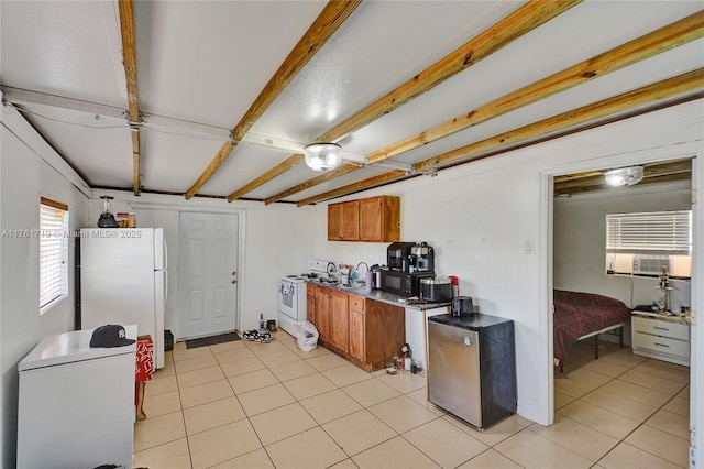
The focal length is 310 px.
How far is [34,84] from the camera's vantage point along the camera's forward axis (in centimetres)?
167

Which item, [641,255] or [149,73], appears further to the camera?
[641,255]

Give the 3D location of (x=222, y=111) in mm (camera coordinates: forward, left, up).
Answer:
(2033, 834, 792)

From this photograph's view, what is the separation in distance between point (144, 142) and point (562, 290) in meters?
6.30

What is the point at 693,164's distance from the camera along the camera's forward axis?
203cm

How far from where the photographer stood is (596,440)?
250 cm

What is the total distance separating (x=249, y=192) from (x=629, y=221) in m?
5.78

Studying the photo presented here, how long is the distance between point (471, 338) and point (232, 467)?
205cm

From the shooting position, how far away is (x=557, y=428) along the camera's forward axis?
267 cm

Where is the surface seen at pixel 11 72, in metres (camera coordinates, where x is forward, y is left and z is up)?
(1.55, 1.67, 0.80)

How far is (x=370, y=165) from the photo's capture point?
10.1ft

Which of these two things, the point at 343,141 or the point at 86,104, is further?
the point at 343,141

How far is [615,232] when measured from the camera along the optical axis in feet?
16.2

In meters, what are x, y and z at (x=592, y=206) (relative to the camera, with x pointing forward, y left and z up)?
(5.14, -3.92, 0.46)

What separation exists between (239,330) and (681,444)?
545 cm

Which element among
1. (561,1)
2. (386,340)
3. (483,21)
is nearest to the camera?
(561,1)

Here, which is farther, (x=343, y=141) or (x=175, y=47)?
(x=343, y=141)

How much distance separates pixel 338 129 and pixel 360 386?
2725mm

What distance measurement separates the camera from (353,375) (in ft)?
12.3

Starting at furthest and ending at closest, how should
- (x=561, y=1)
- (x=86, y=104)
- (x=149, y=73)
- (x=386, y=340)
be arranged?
1. (x=386, y=340)
2. (x=86, y=104)
3. (x=149, y=73)
4. (x=561, y=1)

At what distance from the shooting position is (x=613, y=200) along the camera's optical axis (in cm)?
492

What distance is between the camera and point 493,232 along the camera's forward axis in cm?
312

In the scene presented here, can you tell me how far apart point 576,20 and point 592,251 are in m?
5.06
